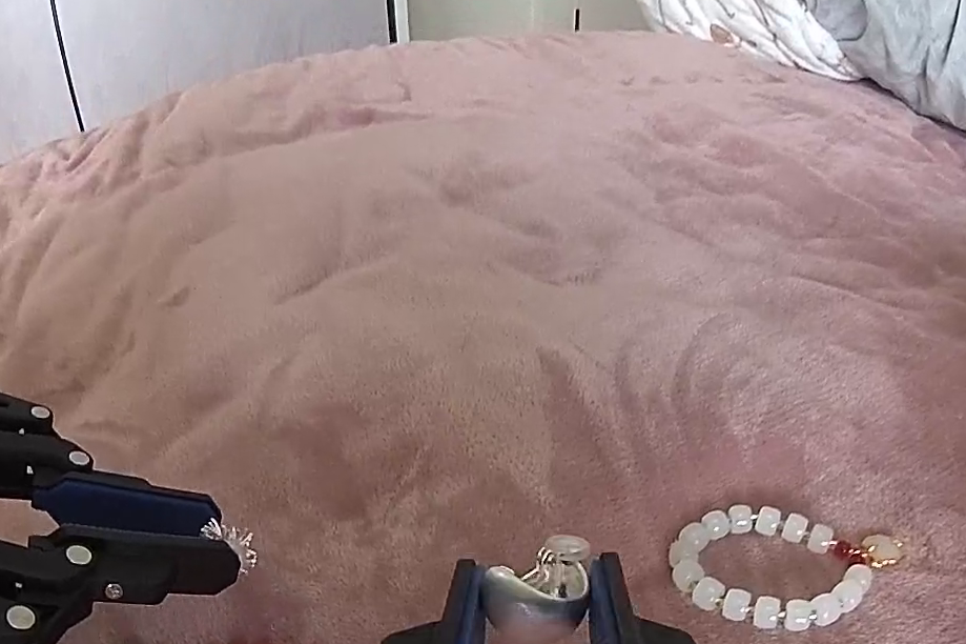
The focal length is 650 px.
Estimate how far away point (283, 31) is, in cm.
141.5
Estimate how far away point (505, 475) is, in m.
0.246
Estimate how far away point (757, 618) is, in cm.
19.3
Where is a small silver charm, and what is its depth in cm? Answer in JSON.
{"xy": [542, 605], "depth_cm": 11.0}
